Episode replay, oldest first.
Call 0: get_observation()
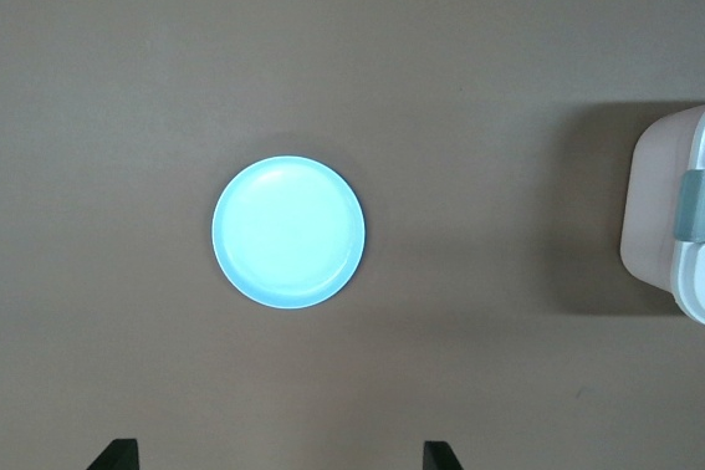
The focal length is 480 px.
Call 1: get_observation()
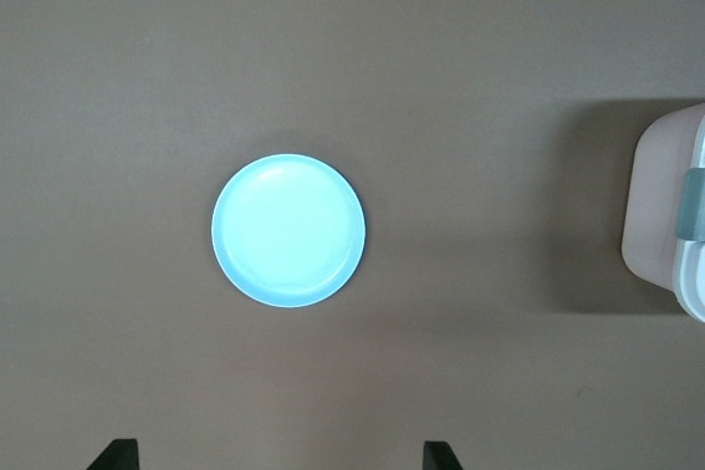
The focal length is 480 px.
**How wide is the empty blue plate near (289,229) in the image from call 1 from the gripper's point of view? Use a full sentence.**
The span of the empty blue plate near (289,229) in the image from call 1 from edge to edge is 18.7 cm.

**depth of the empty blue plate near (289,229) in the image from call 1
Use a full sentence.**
The scene depth at the empty blue plate near (289,229) in the image from call 1 is 59.5 cm.

